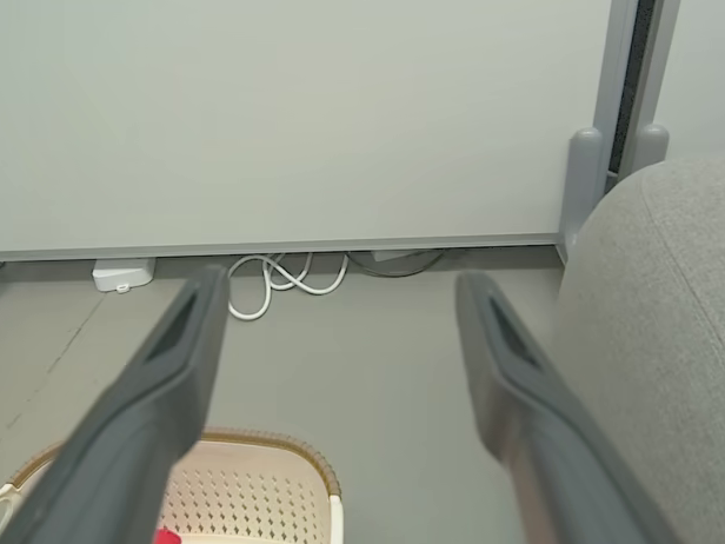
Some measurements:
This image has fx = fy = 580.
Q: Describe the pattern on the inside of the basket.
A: The inside of the basket has rows of small diamond-shaped holes.
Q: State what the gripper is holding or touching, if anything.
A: The gripper's fingers are open and not holding anything.
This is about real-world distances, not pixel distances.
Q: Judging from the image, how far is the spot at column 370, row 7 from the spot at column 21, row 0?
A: 0.428 meters.
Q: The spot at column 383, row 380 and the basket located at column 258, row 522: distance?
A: 0.251 meters.
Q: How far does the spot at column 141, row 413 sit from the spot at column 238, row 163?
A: 0.760 meters.
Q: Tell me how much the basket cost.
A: I can't tell the basket's price from the photo.
